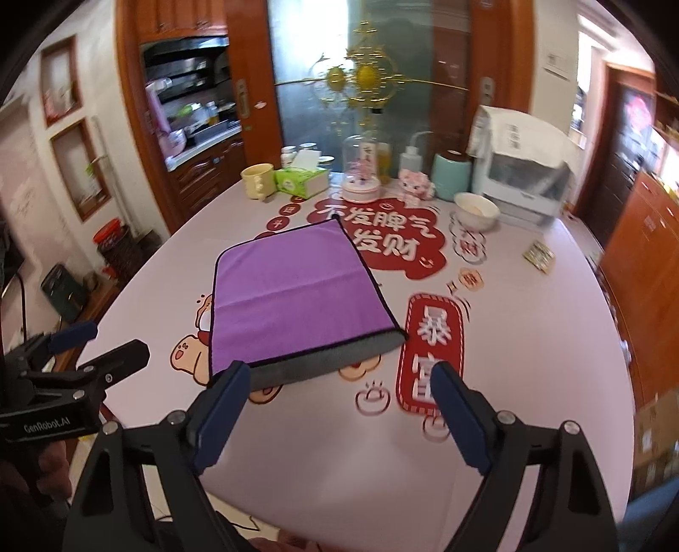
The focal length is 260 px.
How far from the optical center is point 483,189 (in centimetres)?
54.5

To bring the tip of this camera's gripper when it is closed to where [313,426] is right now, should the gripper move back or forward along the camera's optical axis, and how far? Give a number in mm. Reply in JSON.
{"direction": "forward", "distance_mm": 166}

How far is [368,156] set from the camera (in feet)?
2.09

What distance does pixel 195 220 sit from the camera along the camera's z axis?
2.168 ft

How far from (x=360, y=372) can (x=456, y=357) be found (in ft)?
0.48

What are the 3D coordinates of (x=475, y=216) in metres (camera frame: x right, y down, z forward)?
(0.305, -0.170, 0.515)

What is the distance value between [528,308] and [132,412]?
2.383ft

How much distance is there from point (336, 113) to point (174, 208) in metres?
1.08

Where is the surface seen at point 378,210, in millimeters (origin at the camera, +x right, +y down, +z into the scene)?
(96, -203, 626)

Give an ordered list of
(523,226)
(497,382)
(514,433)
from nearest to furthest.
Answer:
(514,433) < (497,382) < (523,226)

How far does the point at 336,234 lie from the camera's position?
0.55m

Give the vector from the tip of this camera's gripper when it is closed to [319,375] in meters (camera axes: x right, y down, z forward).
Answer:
(-0.030, 0.078, 0.215)

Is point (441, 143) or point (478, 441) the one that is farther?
point (441, 143)

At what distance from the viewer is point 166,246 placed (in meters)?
0.58

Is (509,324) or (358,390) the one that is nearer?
(358,390)

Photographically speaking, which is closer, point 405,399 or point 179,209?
point 405,399

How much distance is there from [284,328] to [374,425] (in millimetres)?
197

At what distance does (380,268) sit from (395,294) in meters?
0.07

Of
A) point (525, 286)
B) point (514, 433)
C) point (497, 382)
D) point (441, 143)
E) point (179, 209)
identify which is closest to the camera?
point (514, 433)

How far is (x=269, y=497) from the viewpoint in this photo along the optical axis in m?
0.23

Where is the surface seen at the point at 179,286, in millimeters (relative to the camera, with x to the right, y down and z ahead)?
(-341, -11, 475)

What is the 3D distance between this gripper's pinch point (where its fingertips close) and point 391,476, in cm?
22.5

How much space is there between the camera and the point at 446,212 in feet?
2.03

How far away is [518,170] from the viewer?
47.3cm

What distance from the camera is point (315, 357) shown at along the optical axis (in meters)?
0.34

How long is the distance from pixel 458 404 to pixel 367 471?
24.0 centimetres

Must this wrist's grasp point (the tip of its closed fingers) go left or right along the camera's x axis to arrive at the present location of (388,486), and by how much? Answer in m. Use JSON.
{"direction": "right", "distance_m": 0.055}
